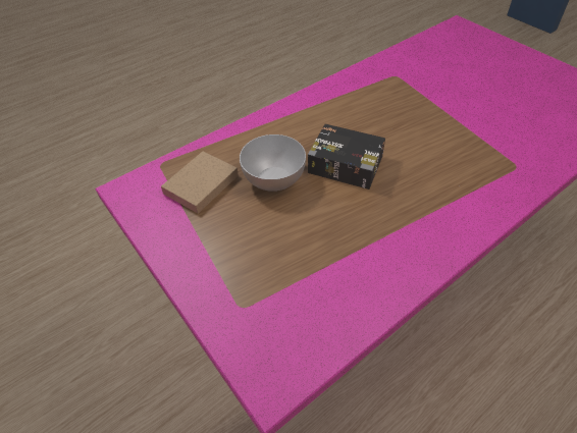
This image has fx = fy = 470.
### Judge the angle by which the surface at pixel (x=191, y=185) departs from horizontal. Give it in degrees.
0 deg

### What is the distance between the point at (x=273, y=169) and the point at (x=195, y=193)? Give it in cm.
16.6 centimetres

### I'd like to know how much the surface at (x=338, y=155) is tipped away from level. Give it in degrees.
1 deg

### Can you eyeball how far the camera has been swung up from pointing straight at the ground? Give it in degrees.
40 deg

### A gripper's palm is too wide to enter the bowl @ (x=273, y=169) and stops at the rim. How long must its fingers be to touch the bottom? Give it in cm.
6.0 centimetres

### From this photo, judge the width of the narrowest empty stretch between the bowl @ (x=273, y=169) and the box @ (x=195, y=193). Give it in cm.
1.8 centimetres

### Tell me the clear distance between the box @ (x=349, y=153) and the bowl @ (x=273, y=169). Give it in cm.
0.6 centimetres

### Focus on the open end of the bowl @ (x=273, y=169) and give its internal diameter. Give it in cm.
12.3 centimetres

